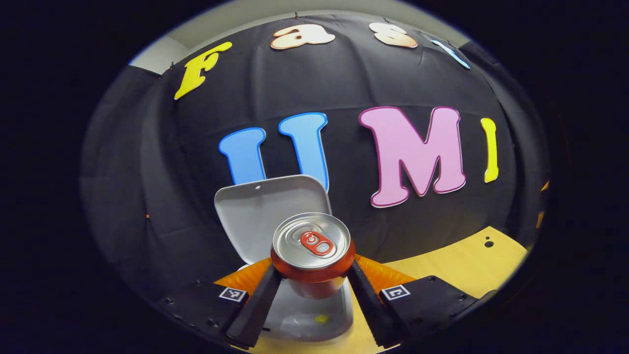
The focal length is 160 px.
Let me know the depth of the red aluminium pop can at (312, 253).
0.102 meters

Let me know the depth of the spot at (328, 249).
0.103 meters

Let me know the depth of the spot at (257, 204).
0.241 meters

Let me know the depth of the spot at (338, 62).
0.362 meters

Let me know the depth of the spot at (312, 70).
0.374 meters

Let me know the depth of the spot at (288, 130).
0.405 meters

